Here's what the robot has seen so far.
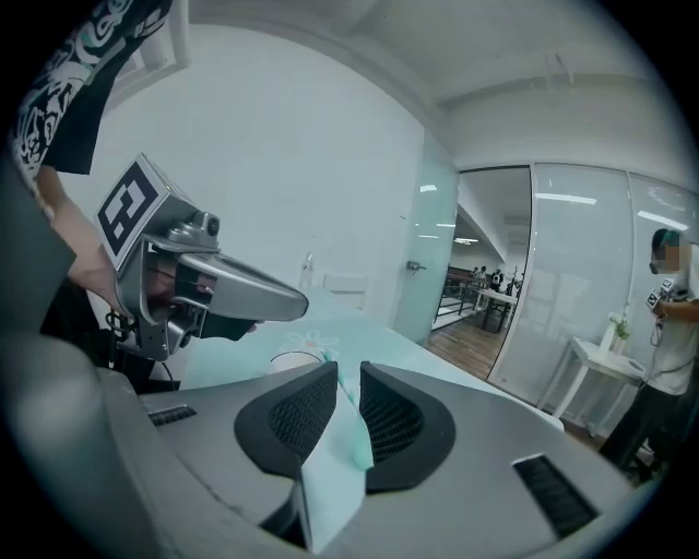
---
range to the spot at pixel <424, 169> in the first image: 1.3 m
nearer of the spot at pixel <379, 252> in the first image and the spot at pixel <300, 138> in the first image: the spot at pixel <300, 138> in the first image
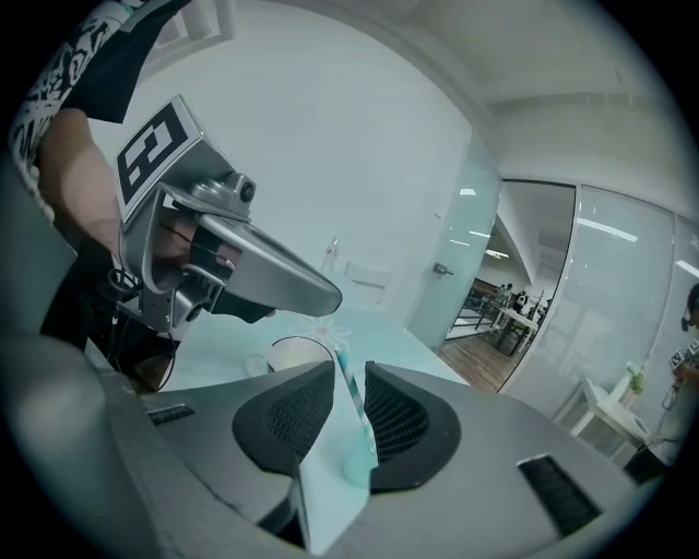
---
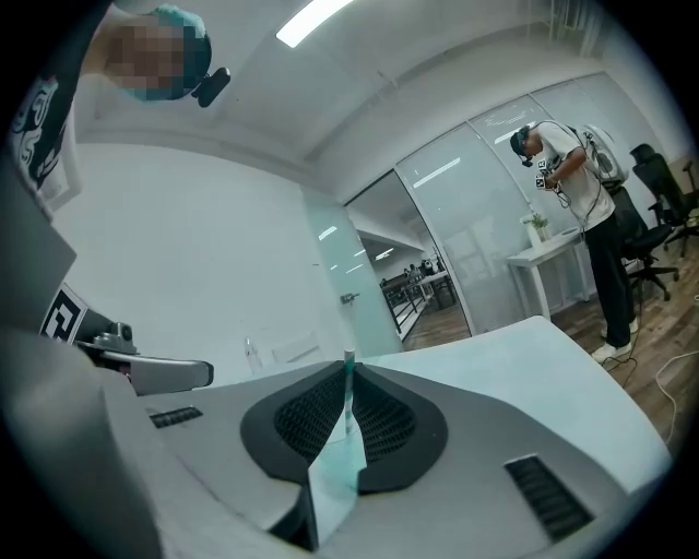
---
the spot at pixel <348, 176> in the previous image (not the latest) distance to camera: 0.8 m
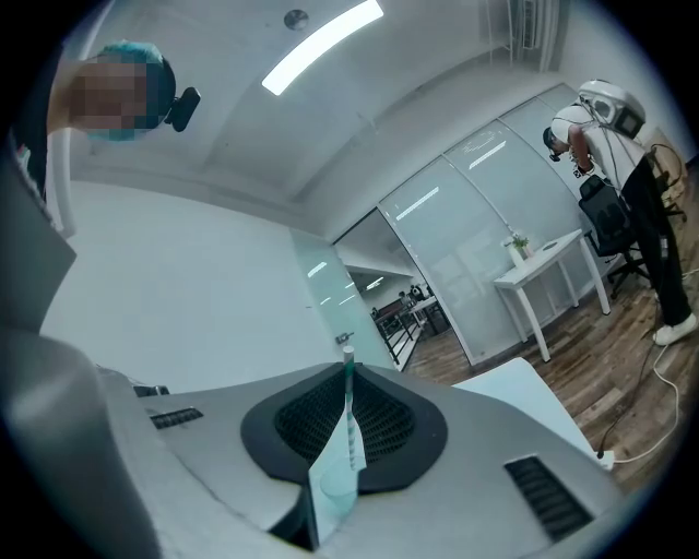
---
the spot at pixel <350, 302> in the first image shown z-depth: 1.2 m
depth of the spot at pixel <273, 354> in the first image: 0.4 m
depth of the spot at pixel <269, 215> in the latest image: 2.1 m
